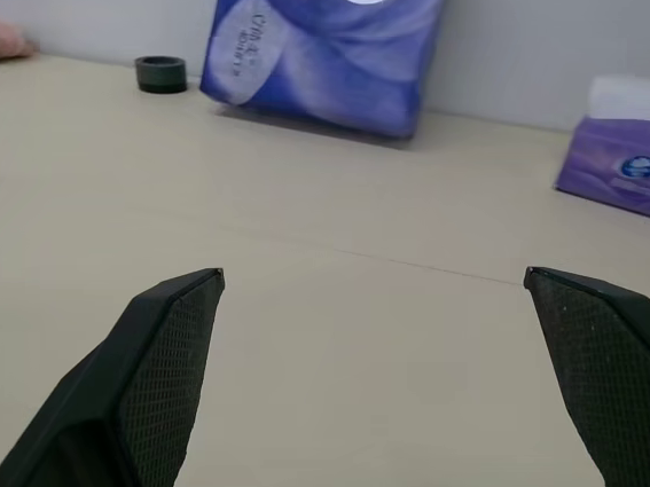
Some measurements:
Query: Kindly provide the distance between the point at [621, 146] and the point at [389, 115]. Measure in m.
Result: about 0.207 metres
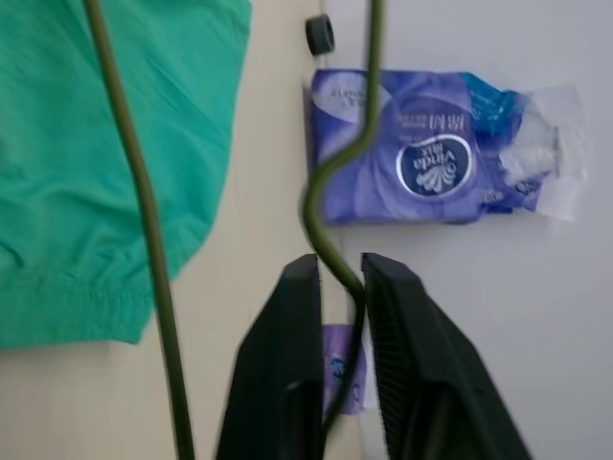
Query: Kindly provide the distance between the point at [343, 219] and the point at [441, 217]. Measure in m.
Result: about 0.155 metres
